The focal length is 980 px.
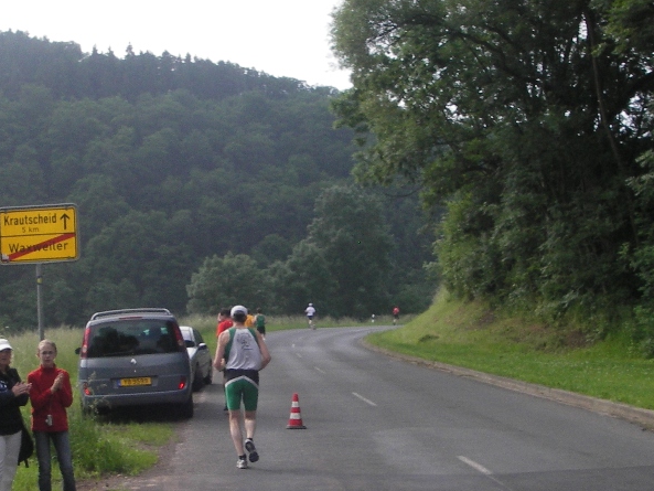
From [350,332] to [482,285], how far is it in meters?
21.7

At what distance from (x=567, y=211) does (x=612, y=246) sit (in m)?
1.86

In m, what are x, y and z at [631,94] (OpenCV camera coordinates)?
(9.58, -4.75, 30.99)

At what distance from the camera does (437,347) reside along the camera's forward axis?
35.5 metres

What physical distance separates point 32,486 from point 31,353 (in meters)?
11.5

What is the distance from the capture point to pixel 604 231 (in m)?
30.5

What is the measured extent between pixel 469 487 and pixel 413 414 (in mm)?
6581

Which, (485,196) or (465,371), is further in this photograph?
(485,196)

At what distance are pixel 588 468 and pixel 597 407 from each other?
6.23m

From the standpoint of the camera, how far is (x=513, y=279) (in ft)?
119

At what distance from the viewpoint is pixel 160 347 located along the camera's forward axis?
16140 millimetres

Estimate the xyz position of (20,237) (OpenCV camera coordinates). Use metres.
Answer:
(-4.51, -0.11, 14.31)

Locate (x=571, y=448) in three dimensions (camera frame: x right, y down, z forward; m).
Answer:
(3.01, 2.50, 12.06)

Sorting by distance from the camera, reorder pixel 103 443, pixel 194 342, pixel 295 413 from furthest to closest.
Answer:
1. pixel 194 342
2. pixel 295 413
3. pixel 103 443

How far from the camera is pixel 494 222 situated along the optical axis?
1468 inches

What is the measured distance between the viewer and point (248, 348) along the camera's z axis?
11.5 m

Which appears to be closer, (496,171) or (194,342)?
(194,342)

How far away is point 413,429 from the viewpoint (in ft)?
46.2

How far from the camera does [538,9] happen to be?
96.9 feet

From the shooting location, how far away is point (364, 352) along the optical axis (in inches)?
1458

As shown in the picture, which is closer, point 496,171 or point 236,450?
point 236,450

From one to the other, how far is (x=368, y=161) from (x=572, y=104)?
25.8 feet

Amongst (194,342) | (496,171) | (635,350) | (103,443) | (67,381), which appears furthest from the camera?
(496,171)
